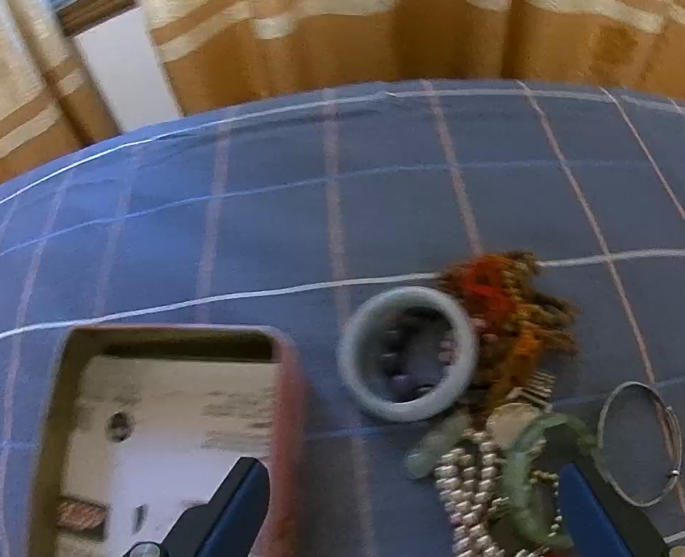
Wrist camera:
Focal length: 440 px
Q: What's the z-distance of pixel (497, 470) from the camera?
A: The depth is 0.193 m.
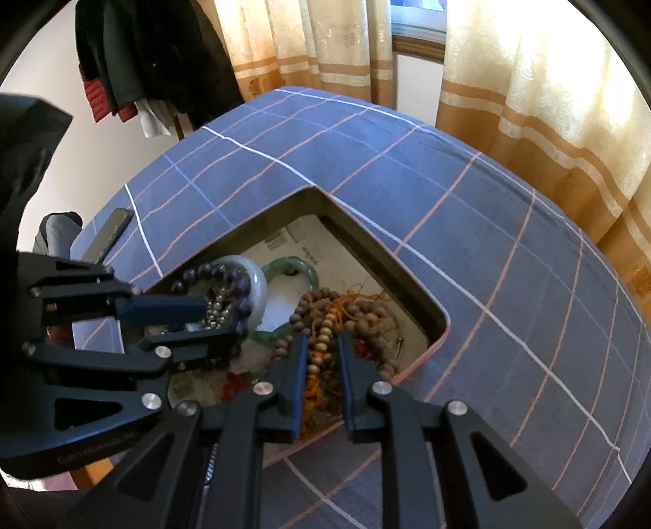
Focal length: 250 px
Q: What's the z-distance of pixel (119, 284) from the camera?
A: The depth is 0.109 m.
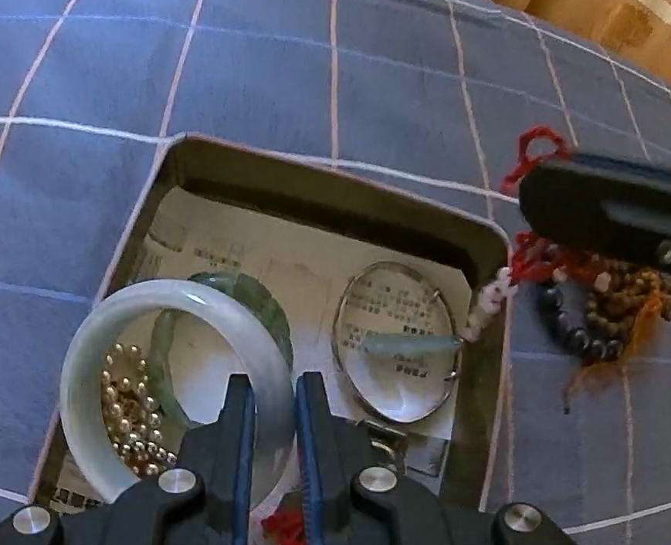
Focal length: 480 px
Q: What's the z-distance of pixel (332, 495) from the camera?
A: The depth is 0.077 m.
